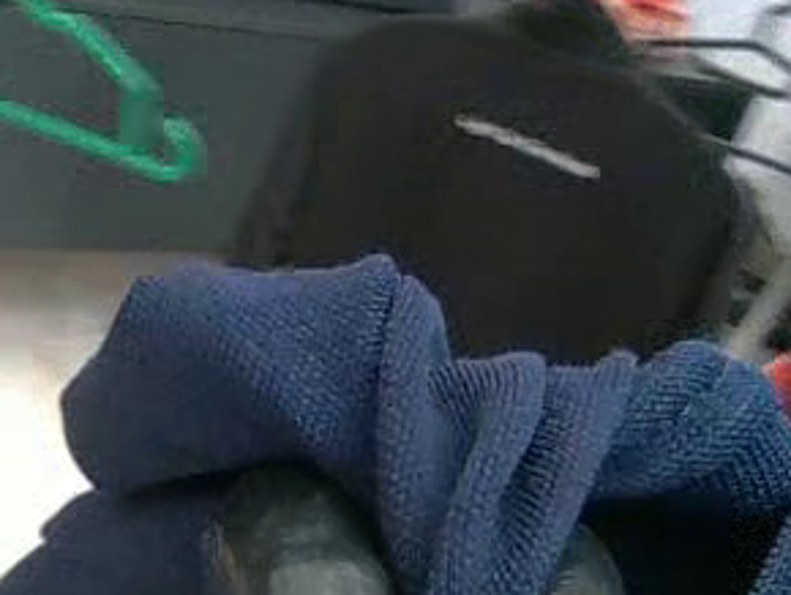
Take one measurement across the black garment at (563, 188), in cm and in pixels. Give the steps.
True span ≈ 36.1 cm
Opposite edges: (313, 87), (733, 258)
Span in pixels = sqrt((733 - 313)^2 + (258 - 87)^2) = 453 px
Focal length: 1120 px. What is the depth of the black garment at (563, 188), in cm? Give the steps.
Depth = focal length * true span / span in pixels = 1120 * 36.1 / 453 = 89.3 cm
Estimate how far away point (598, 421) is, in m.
0.080
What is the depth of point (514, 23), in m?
0.852
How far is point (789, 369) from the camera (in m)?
0.095
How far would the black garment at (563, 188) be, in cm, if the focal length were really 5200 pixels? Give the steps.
Depth = focal length * true span / span in pixels = 5200 * 36.1 / 453 = 414.4 cm
